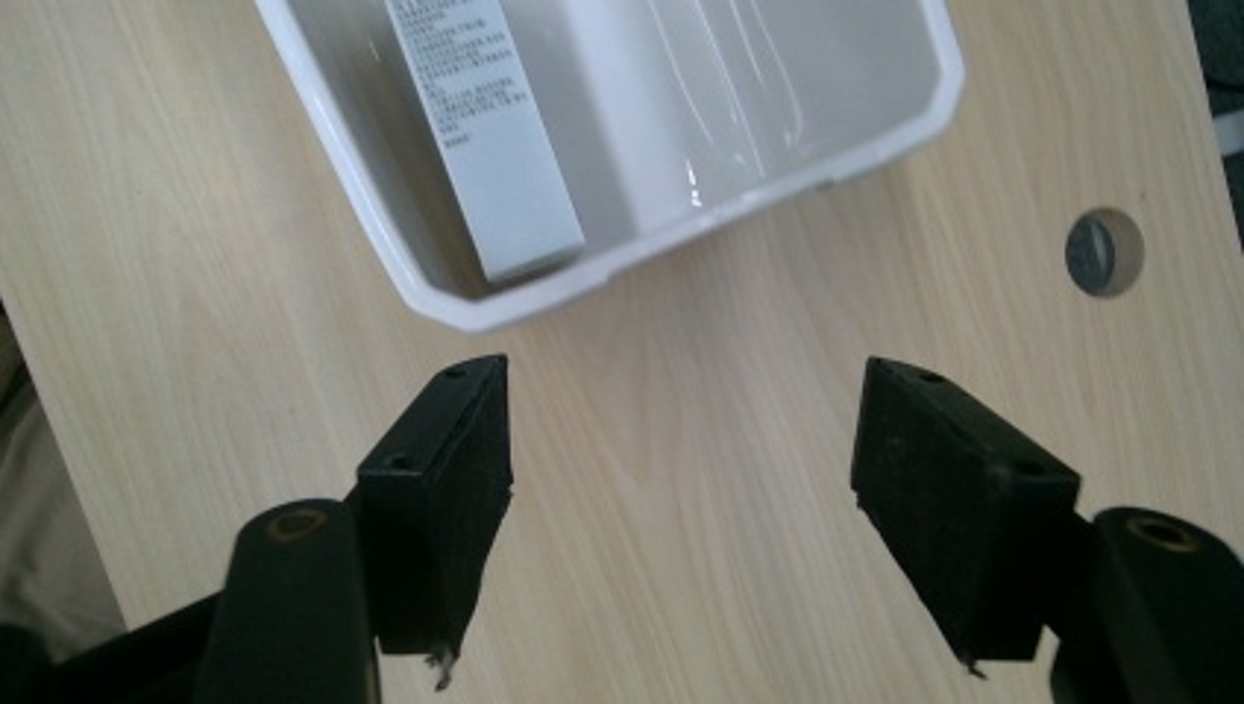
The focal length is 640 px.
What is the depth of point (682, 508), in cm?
31.5
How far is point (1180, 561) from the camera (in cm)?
6.0
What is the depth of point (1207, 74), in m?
1.146
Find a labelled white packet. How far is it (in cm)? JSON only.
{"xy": [485, 133], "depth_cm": 20.4}
